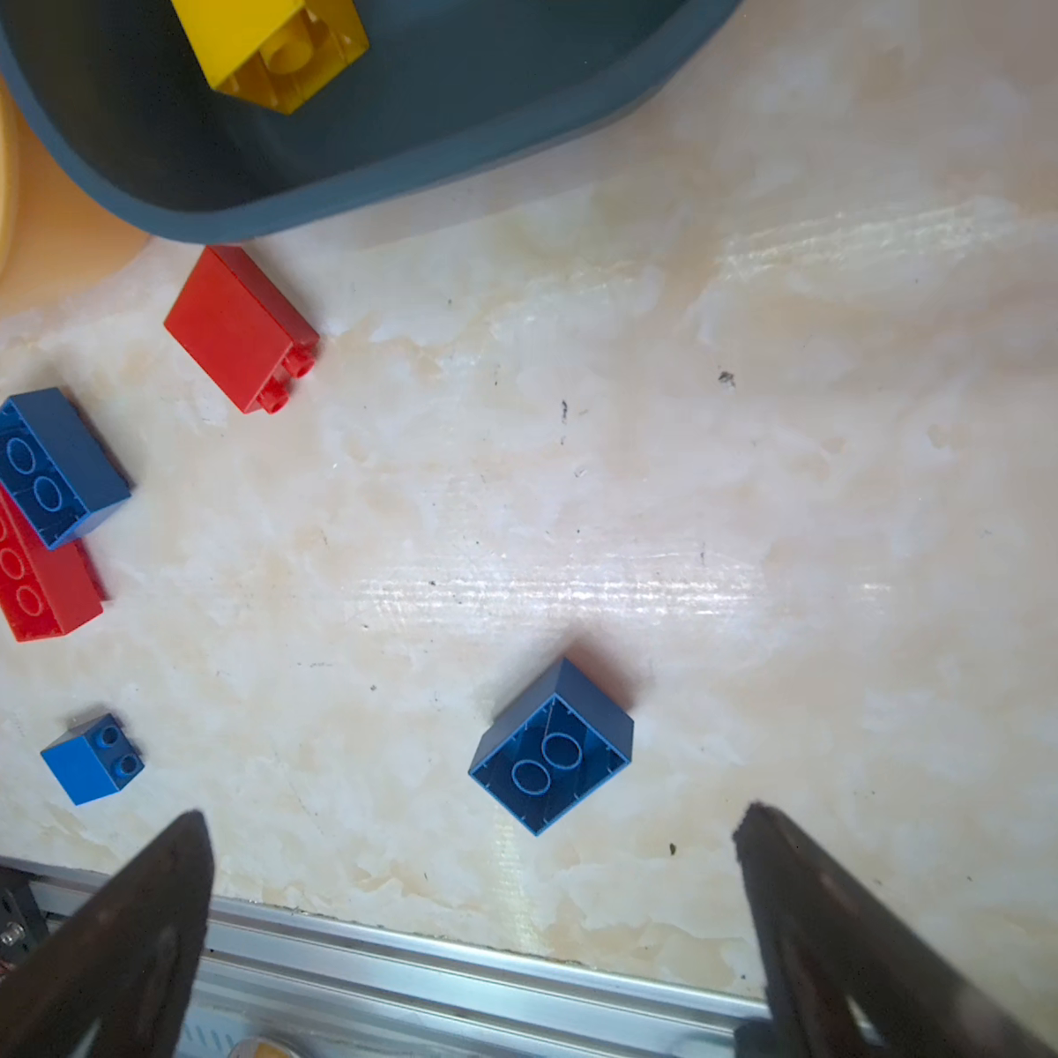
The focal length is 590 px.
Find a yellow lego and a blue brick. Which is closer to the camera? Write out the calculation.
Yellow lego: pixel (270, 49), depth: about 14.3 cm
Blue brick: pixel (558, 740), depth: about 19.9 cm
Compare the depths: 14.3 < 19.9
Closer: yellow lego
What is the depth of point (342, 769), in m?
0.26
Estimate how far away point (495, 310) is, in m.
0.18
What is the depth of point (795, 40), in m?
0.14
